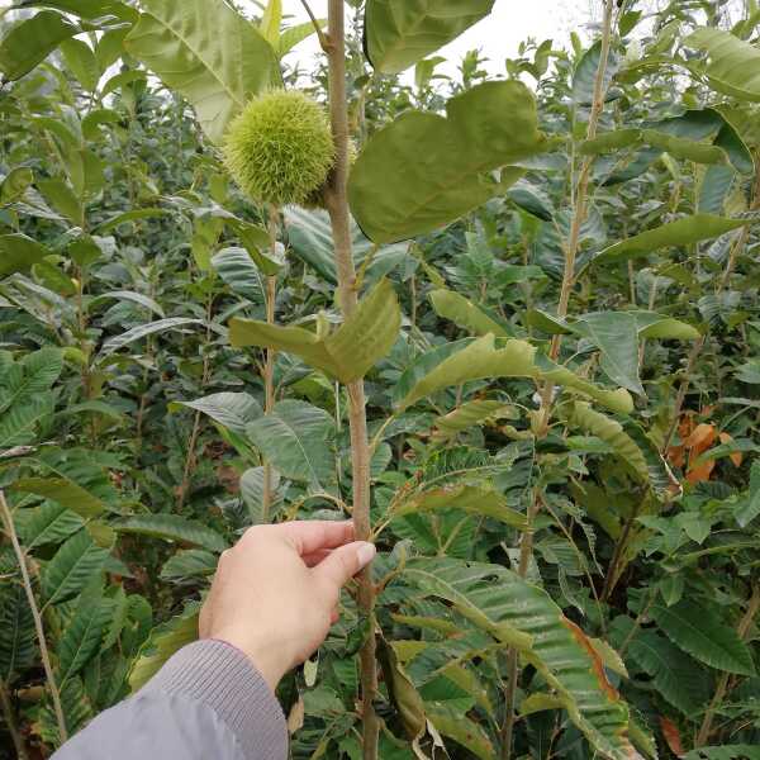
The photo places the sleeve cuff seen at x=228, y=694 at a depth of 703 mm.
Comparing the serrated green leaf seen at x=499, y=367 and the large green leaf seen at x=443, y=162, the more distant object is the serrated green leaf.
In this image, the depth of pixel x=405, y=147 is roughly 662 mm.
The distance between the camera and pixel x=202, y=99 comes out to 774 mm.
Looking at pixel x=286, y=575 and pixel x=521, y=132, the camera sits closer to pixel x=521, y=132.
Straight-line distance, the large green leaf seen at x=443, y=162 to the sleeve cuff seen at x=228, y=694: 368 mm.
